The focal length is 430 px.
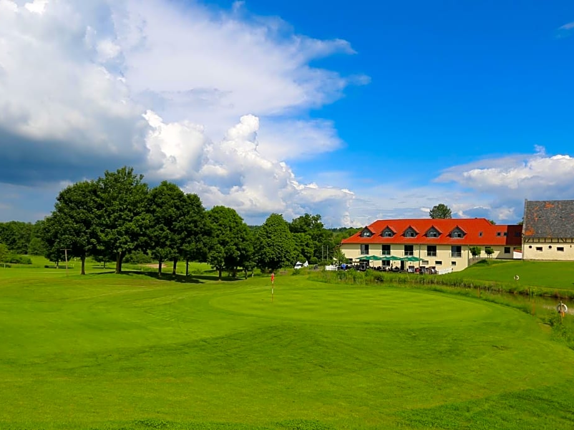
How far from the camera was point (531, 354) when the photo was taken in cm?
1712

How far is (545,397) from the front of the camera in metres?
12.0

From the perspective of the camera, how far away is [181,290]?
115ft

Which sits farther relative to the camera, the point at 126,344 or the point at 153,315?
the point at 153,315

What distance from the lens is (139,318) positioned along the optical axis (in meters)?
21.3

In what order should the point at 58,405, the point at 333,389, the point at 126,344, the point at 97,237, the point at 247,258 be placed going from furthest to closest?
1. the point at 247,258
2. the point at 97,237
3. the point at 126,344
4. the point at 333,389
5. the point at 58,405

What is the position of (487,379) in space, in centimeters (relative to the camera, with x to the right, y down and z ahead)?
(641, 528, 1370)

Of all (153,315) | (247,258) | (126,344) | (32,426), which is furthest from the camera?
(247,258)

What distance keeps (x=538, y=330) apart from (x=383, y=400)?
14735 millimetres

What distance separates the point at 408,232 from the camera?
7306cm

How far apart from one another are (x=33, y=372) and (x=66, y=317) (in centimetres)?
873

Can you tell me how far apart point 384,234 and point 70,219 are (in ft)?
162

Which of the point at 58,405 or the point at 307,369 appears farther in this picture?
the point at 307,369

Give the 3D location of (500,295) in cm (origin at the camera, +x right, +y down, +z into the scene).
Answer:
(1957, 741, 3928)

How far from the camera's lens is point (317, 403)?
1083 cm

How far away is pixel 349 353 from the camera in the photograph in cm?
1570

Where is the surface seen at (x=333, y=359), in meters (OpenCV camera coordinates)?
(1.63, 5.07, 15.03)

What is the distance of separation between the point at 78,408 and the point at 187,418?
2.42 metres

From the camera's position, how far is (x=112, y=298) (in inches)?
1193

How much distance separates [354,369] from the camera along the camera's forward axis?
1397 centimetres

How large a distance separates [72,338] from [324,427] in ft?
38.4

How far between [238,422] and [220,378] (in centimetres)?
364

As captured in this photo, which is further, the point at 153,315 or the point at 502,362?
the point at 153,315
